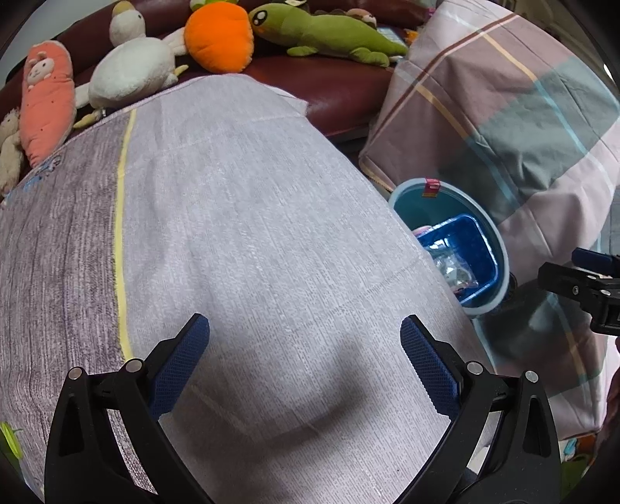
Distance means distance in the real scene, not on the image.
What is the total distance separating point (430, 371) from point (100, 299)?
24.4 centimetres

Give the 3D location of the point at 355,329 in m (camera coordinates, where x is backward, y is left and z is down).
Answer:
(-0.161, -0.037, 0.055)

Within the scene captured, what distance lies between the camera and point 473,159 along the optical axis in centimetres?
30.9

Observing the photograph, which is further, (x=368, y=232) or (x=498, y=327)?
(x=498, y=327)

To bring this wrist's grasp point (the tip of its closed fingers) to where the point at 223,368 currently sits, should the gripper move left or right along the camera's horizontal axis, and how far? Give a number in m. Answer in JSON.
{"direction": "left", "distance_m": 0.054}

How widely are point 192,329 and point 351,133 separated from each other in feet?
1.997

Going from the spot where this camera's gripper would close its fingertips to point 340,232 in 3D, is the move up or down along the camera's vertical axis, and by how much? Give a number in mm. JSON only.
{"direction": "up", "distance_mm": 51}

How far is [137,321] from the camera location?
5.81 inches

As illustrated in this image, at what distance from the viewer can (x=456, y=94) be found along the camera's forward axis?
273mm

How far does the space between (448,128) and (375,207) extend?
0.277 meters

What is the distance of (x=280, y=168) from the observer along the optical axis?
9.24 inches

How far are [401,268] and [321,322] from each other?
8.2 centimetres

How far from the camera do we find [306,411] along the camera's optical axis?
13.0cm

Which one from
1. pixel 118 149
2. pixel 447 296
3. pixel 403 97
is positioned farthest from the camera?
pixel 403 97

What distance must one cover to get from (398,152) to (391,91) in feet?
0.419

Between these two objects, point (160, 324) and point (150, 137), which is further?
point (150, 137)

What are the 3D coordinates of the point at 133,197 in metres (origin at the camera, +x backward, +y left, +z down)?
(-0.208, 0.186, -0.059)

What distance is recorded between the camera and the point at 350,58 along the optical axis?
1.985ft

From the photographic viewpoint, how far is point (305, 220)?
8.08 inches

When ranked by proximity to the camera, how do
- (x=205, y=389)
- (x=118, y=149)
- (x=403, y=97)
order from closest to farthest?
1. (x=205, y=389)
2. (x=118, y=149)
3. (x=403, y=97)

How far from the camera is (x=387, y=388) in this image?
5.51 inches

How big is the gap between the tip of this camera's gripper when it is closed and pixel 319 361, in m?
0.044

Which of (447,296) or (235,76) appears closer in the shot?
(447,296)

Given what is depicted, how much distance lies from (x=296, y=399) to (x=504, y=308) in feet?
1.452

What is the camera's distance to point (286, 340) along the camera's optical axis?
0.504 ft

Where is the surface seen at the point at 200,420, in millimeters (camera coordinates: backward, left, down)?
(-119, 69, 112)

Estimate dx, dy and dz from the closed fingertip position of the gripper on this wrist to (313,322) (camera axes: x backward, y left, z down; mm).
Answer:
(-31, -7, 14)
